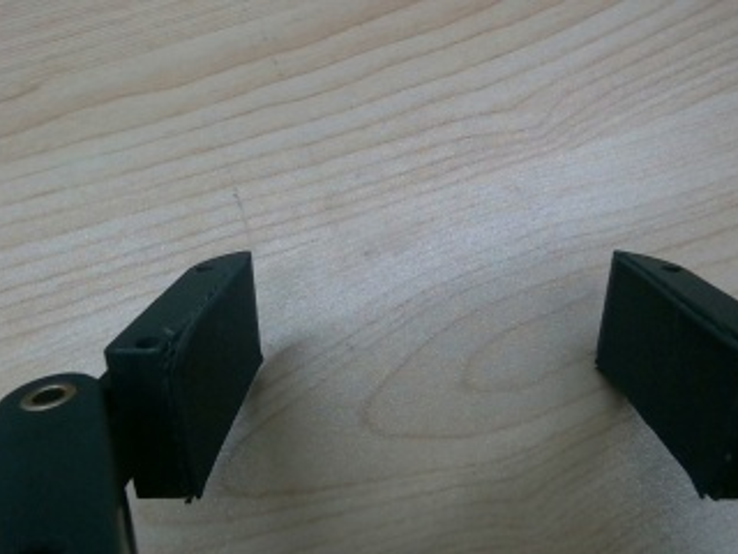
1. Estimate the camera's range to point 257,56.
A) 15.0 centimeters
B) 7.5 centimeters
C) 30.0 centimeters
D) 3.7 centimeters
A)
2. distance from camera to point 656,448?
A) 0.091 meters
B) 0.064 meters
A)
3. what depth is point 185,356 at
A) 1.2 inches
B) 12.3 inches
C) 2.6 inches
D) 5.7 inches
C)
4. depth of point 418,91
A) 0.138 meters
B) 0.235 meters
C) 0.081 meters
A)
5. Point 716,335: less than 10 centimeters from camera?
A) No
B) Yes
B)
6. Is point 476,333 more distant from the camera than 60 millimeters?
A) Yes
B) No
A)
